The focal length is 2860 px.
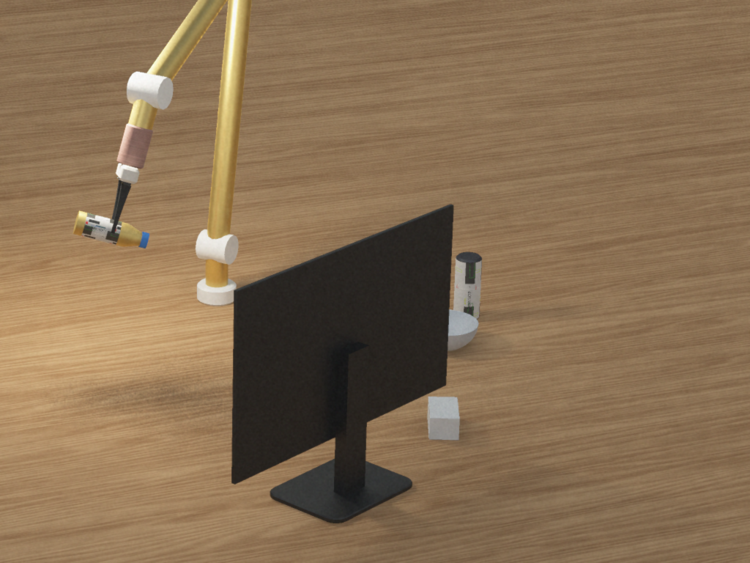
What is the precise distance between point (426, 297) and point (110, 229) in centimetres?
66.8

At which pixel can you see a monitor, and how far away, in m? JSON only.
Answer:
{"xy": [340, 361], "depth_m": 4.916}

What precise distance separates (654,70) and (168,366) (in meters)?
2.275

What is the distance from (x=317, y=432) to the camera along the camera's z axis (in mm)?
4933

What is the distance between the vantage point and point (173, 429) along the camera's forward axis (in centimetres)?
525.6

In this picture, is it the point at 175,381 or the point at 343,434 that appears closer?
the point at 343,434

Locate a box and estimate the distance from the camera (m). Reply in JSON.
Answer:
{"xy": [443, 418], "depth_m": 5.234}

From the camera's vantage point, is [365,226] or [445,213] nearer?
[445,213]

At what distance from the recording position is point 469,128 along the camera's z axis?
6.900m

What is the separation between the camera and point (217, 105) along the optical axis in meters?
7.008

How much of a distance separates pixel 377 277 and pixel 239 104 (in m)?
0.893

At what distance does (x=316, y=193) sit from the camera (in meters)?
6.449

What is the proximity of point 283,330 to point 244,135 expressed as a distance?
6.784 ft

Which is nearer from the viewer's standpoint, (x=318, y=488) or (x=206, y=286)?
(x=318, y=488)

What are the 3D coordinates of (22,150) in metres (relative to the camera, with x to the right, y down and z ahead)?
(-0.821, -0.305, 6.656)

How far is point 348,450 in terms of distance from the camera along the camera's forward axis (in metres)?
4.971

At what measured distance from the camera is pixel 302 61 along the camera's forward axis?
735.9 cm

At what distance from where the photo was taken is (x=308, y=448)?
4.925 m

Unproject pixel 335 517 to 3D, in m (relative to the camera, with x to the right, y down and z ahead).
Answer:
(-0.067, 0.407, 4.920)
